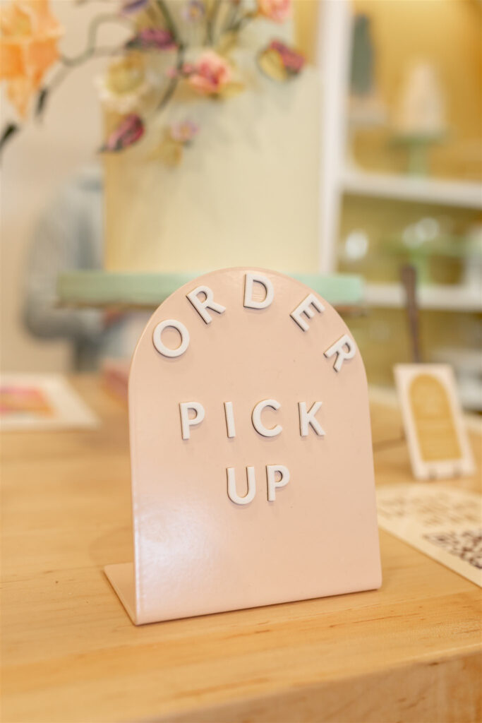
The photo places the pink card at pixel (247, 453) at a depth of 60.0 cm.
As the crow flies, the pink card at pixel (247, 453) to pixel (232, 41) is 43.2 cm.
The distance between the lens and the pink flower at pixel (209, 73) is 82.7 cm.
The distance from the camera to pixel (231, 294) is 60.5 cm.
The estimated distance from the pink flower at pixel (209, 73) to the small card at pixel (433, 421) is 35.5 cm.
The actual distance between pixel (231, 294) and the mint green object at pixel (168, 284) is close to 21.3 cm.
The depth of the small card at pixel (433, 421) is 87.3 cm.
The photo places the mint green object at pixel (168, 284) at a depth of 81.0 cm.
